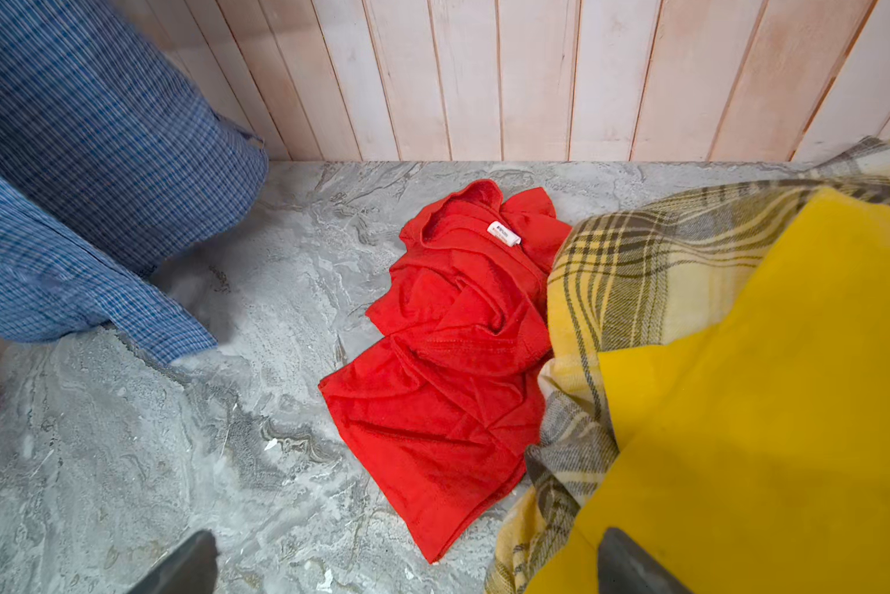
In which lateral direction, left or right, does the red cloth at (438,404) sit relative to the gripper? Answer: right
How far must I push the gripper forward so the fingertips line up with the red cloth at (438,404)? (in millimetres) Roughly is fine. Say it as you would aloud. Answer: one hundred ninety-six millimetres
Estimate the distance from the fingertips to the yellow cloth at (798,477). (in millimetres) Roughly is fine. Say it as you would aloud. Answer: one hundred thirty-four millimetres
